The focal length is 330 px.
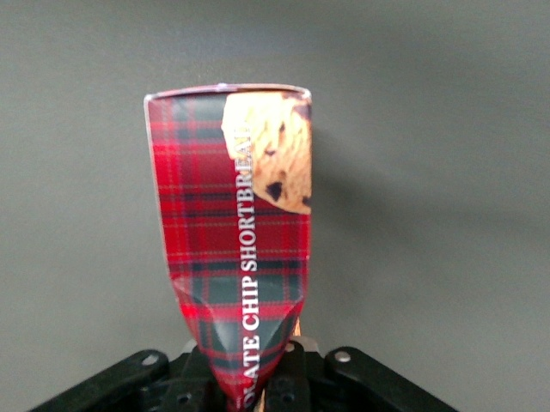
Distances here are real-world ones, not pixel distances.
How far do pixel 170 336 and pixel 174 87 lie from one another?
161 millimetres

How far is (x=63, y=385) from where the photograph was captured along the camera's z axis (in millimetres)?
232

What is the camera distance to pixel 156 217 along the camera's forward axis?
0.210 m

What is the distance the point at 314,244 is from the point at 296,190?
0.429ft

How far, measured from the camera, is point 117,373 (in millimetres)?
102

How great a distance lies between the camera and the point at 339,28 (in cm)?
18.9

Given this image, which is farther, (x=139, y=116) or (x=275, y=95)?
(x=139, y=116)

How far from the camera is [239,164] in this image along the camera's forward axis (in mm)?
80

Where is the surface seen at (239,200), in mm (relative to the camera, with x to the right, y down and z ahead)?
(-9, -2, 82)

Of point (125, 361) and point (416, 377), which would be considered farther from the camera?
point (416, 377)

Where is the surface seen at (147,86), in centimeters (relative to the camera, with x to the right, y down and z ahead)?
(-7.7, -7.4, 19.7)

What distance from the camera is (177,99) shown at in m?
0.078

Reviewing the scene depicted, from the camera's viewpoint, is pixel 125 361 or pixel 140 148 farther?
pixel 140 148

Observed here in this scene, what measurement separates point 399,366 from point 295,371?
0.158 meters

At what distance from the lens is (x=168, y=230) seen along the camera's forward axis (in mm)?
84

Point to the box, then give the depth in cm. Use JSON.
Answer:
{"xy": [232, 215], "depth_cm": 8.3}

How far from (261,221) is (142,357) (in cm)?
6.6

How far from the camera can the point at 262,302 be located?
0.086m
